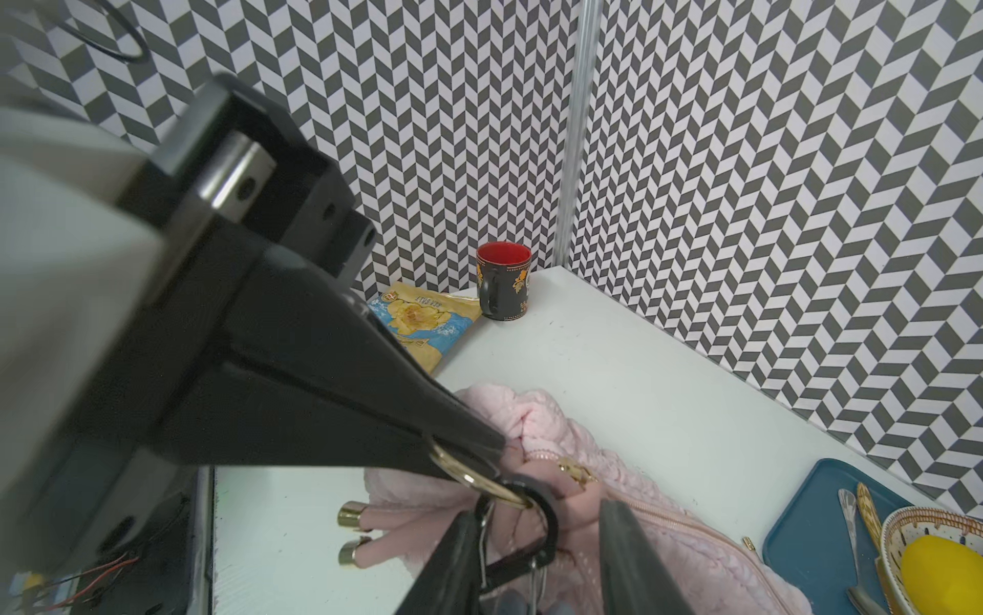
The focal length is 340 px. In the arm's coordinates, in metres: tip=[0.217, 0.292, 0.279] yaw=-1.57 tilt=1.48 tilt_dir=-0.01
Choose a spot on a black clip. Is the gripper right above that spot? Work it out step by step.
Black clip: pixel (548, 525)
Spot straight below the gripper: (516, 562)
Offset right in the image ≈ 0.010 m
Offset up in the image ≈ 0.008 m
Image right, in the arm's axes = (cos(yaw), sin(yaw)) = (cos(-1.57), sin(-1.57)) = (0.001, -1.000)
Image up, in the arm's axes = (-sin(yaw), cos(yaw)) = (1.000, 0.001)
Move = offset right × image right + offset up × image up = 0.010 × (0.001, -1.000) + 0.008 × (1.000, 0.001) = (0.008, -0.010) m
Target = tip + move = (0.217, 0.292) + (0.008, -0.010) = (0.225, 0.282) m
Length of the move = √(0.008² + (-0.010)²) = 0.013 m
Lined up (within 0.02 m)? 0.013 < 0.02, so yes
